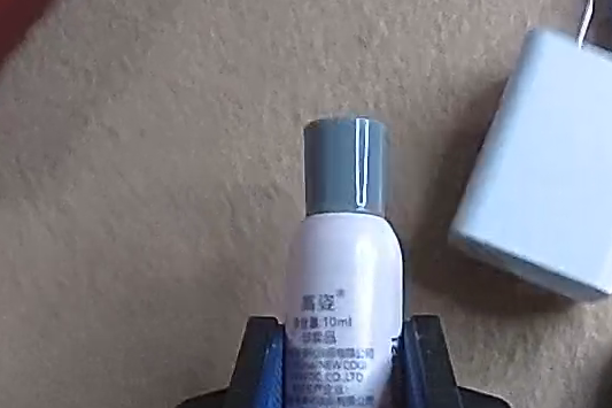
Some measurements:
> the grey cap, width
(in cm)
Approximately 1.4 cm.
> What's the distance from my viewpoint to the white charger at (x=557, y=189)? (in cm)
Approximately 13.3 cm.
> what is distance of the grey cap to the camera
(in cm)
Approximately 12.0 cm.
